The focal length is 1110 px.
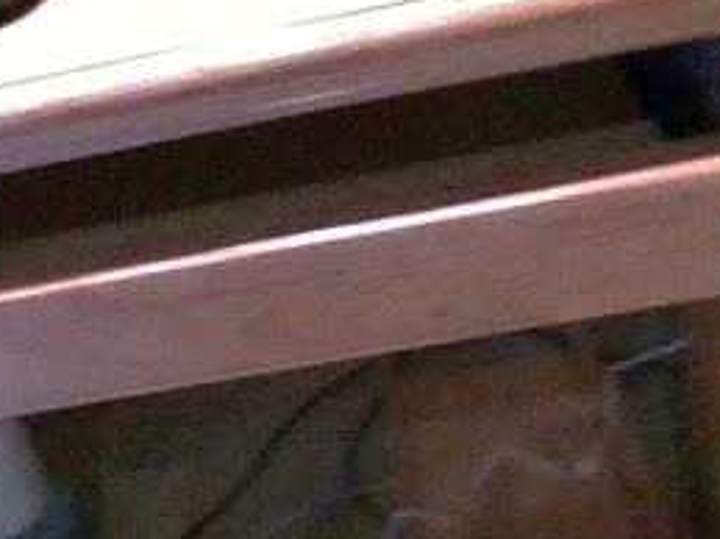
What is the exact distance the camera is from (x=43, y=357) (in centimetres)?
34.0

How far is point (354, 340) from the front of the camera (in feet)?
1.118

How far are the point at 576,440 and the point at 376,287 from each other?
2.455 feet

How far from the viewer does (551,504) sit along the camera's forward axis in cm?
98.9

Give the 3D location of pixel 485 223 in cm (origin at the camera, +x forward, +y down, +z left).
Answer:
(32.2, -1.3, -3.6)

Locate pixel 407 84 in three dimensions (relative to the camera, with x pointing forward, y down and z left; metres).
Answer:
(0.320, -0.052, -0.013)

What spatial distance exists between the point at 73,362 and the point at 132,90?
87mm

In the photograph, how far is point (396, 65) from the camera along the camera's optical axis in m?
0.315

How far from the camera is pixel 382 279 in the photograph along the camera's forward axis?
1.084ft

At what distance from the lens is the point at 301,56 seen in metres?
0.312

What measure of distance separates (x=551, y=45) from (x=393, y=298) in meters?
0.085

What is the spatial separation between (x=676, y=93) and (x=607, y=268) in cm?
6.3

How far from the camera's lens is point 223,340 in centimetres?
33.9

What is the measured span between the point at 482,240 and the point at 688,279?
0.065 metres

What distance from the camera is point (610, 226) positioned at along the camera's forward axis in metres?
0.326

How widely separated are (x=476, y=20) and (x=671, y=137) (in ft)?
0.257

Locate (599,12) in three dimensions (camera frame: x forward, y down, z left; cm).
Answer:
(31.0, -6.9, -6.5)

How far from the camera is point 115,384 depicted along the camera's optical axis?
0.346 metres
